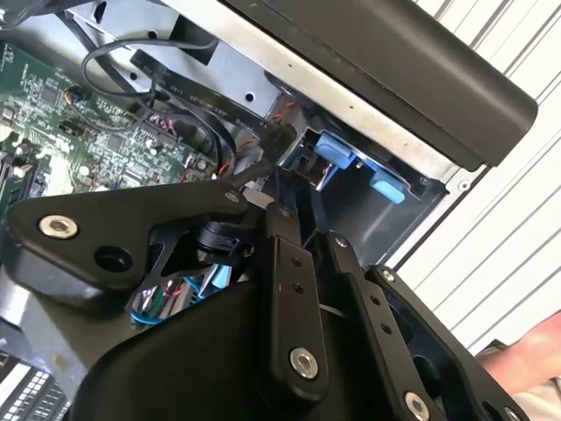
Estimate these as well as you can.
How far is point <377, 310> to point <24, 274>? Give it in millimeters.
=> 80 millimetres
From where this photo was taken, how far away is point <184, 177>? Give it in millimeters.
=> 311 millimetres
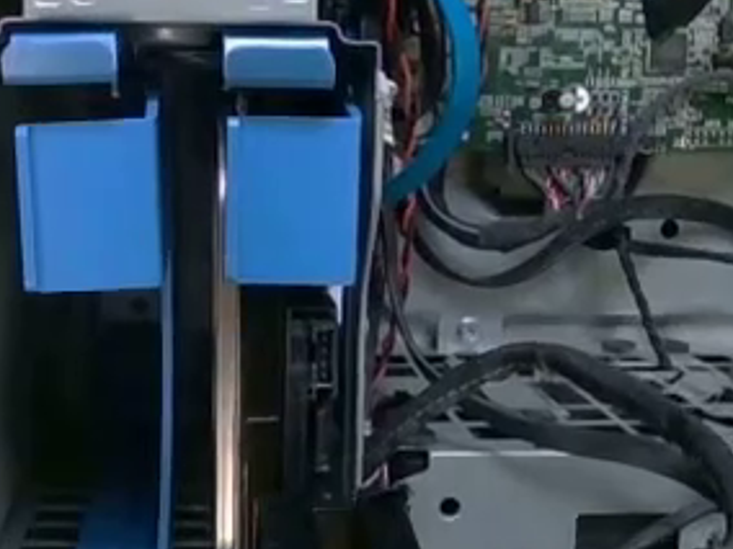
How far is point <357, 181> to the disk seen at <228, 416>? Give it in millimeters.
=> 45 millimetres
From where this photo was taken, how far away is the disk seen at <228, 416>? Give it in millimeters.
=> 170 millimetres
